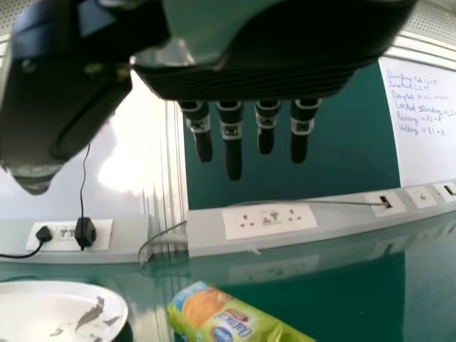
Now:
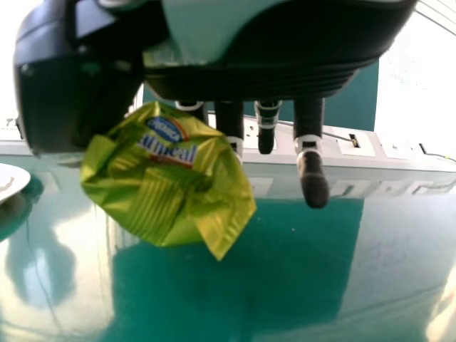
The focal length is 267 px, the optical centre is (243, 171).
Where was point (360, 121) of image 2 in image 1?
[387, 180]
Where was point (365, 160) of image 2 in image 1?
[399, 218]
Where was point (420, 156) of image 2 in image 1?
[448, 198]
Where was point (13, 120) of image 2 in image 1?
[67, 231]
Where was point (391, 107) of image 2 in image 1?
[412, 159]
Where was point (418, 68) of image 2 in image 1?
[428, 114]
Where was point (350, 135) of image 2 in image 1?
[381, 198]
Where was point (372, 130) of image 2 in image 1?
[399, 185]
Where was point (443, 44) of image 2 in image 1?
[445, 83]
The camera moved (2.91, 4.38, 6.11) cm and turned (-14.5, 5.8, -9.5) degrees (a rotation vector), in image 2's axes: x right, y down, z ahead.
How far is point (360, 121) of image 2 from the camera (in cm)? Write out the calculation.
Same point in image 1: (387, 180)
Lens distortion: too large to triangulate
Depth by eye ~ 71.5 cm
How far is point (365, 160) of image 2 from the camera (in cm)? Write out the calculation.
Same point in image 1: (399, 218)
Lens distortion: too large to triangulate
Depth by eye ~ 62.6 cm
